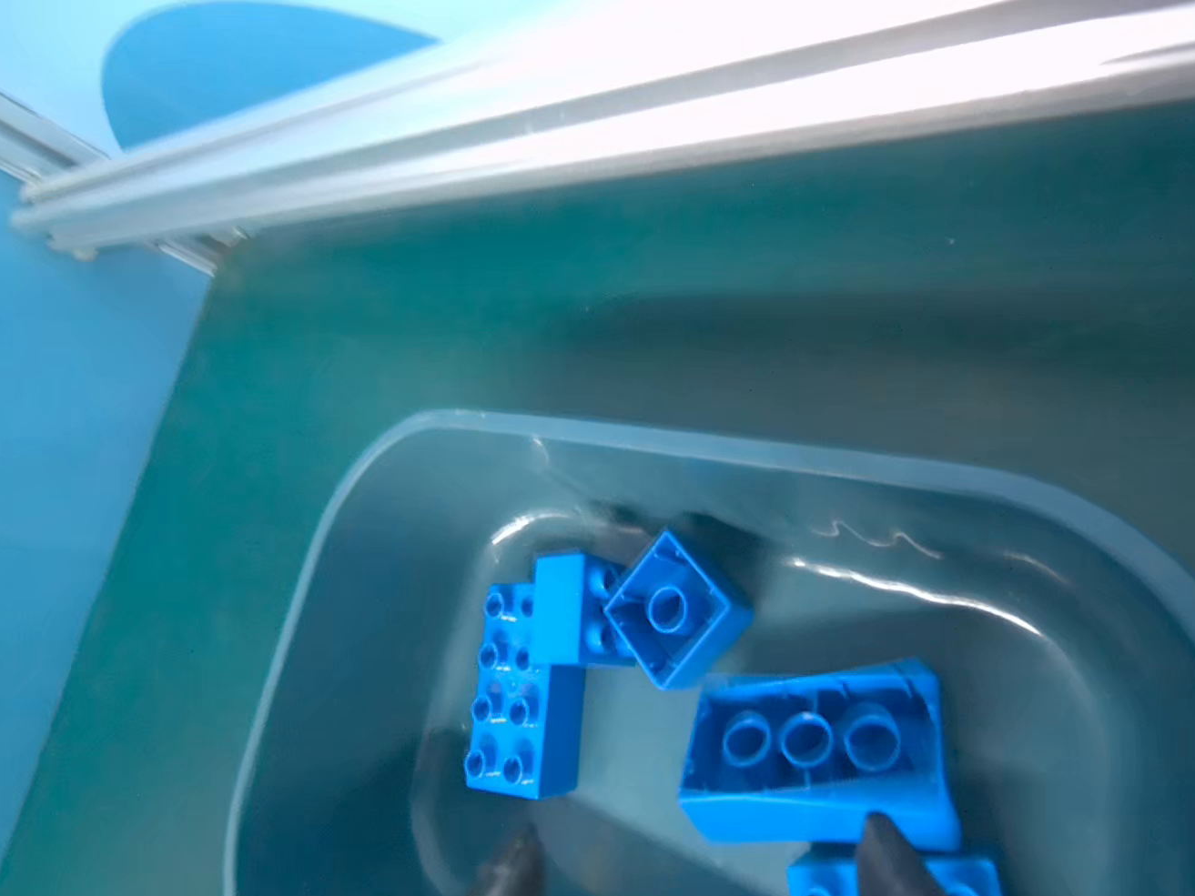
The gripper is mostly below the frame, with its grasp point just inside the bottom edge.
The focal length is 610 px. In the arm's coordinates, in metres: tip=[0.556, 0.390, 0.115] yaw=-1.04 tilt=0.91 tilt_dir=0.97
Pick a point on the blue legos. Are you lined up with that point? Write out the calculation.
Blue legos: pixel (820, 747)
Spot straight below the gripper: (803, 808)
Offset right in the picture ~ 0.004 m
Offset up in the picture ~ 0.013 m
Picture right, in the arm's axes = (cos(yaw), sin(yaw)) = (cos(-1.04), sin(-1.04)) = (0.506, -0.862)
Picture up, in the arm's axes = (-sin(yaw), cos(yaw)) = (0.862, 0.506)
Move = offset right * picture right + offset up * picture up = 0.004 * (0.506, -0.862) + 0.013 * (0.862, 0.506) = (0.013, 0.003) m
Target = tip + move = (0.556, 0.390) + (0.013, 0.003) = (0.569, 0.393) m
Distance to move = sqrt(0.013**2 + 0.003**2) = 0.013 m
Lined up (within 0.02 m)? 0.013 < 0.02, so yes
